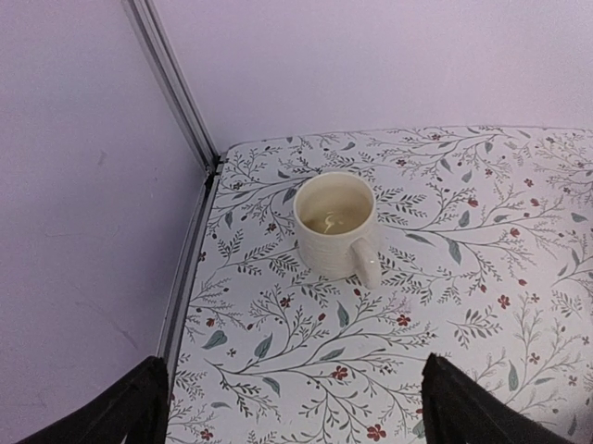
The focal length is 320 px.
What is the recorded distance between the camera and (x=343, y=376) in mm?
300

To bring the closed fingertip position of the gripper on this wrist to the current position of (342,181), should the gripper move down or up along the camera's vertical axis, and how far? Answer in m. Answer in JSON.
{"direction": "up", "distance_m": 0.094}

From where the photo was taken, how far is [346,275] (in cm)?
35.8

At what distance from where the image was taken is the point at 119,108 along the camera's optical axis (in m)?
0.349

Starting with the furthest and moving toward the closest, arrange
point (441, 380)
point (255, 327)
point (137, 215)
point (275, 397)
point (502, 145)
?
point (502, 145)
point (137, 215)
point (255, 327)
point (275, 397)
point (441, 380)

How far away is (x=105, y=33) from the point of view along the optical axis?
11.86 inches

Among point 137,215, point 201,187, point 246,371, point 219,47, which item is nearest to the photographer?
point 246,371

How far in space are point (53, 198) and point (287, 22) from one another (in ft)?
1.202

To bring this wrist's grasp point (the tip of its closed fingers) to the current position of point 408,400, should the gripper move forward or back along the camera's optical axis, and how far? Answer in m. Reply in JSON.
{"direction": "forward", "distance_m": 0.177}

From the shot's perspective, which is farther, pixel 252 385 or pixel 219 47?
pixel 219 47

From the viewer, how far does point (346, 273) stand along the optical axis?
1.161ft

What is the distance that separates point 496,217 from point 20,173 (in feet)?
1.807

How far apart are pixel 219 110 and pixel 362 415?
49.2 cm

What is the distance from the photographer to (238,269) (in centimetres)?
40.3

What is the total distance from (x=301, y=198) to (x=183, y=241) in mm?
244

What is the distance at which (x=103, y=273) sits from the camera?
0.315 meters

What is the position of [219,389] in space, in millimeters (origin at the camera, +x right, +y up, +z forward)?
(-83, -192, 311)

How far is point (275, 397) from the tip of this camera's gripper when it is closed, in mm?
248

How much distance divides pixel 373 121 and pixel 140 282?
1.448ft

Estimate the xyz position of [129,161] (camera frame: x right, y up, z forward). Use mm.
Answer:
(-216, 75, 373)

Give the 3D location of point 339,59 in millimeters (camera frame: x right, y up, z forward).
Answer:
(68, 235, 426)

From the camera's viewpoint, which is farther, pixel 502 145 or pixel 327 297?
pixel 502 145

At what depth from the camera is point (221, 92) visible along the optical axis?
0.480 m

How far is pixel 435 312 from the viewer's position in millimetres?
321

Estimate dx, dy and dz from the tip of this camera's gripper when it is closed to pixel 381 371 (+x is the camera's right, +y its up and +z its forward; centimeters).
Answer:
(9.1, -10.9, 20.2)

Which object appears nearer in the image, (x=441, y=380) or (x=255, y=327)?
(x=441, y=380)

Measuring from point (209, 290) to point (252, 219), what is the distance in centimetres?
11.9
